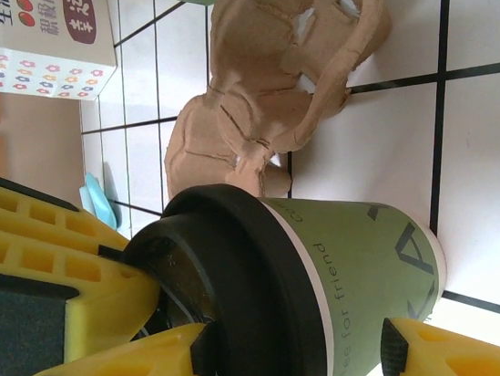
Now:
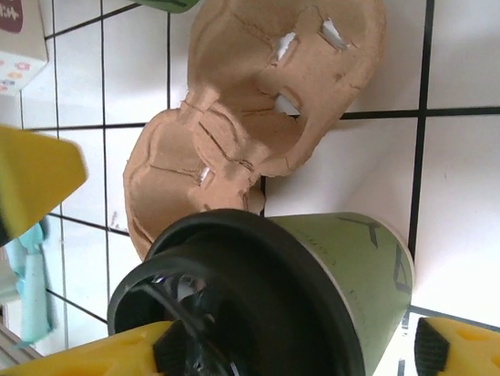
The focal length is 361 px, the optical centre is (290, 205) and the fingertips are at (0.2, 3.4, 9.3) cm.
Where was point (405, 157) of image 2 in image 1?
[425, 127]
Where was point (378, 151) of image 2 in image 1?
[398, 123]
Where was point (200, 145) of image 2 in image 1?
[222, 127]
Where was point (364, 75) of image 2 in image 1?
[362, 37]
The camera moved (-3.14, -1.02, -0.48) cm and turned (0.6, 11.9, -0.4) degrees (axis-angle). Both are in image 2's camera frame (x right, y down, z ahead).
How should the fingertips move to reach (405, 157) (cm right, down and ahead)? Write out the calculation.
In image 1: (425, 127)
Lens distortion: small
Corrected for the turn = (425, 127) rotated by (-0.6, -11.9, 0.4) degrees = (345, 136)
Shift in x = 345 - 405 = -60 px
Pixels from centre = 345 - 290 = 55 px
Depth = (focal length * move right - pixels from centre * move ahead) / shift = (361 * (-3.14) - 55 * (-0.48)) / (-60) = (-1133.54 - (-26.4)) / (-60) = -1107.14 / (-60) = 18.5 cm
Right of the camera = (x - centre x) * depth / focal length = (405 - 290) * 18.5 / 361 = 5.9 cm
Down from the camera = (y - centre y) * depth / focal length = (157 - 205) * 18.5 / 361 = -2.5 cm
From the fingertips = (right, down, depth) - fingertips = (5.9, -2.5, 18.5) - (0.2, 3.4, 9.3) = (5.7, -5.9, 9.2) cm
Between the fingers? no
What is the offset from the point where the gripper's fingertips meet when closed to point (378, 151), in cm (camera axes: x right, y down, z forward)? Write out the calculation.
In image 1: (398, 123)
Lens distortion: small
Corrected for the turn = (398, 123) rotated by (-0.6, -11.9, 0.4) degrees = (320, 131)
Shift in x = 320 - 378 = -58 px
Pixels from centre = 320 - 290 = 30 px
Depth = (focal length * move right - pixels from centre * move ahead) / shift = (361 * (-3.14) - 30 * (-0.48)) / (-58) = (-1133.54 - (-14.4)) / (-58) = -1119.14 / (-58) = 19.3 cm
Right of the camera = (x - centre x) * depth / focal length = (378 - 290) * 19.3 / 361 = 4.7 cm
Down from the camera = (y - centre y) * depth / focal length = (151 - 205) * 19.3 / 361 = -2.9 cm
From the fingertips = (right, down, depth) - fingertips = (4.7, -2.9, 19.3) - (0.2, 3.4, 9.3) = (4.5, -6.3, 10.0) cm
Between the fingers? no
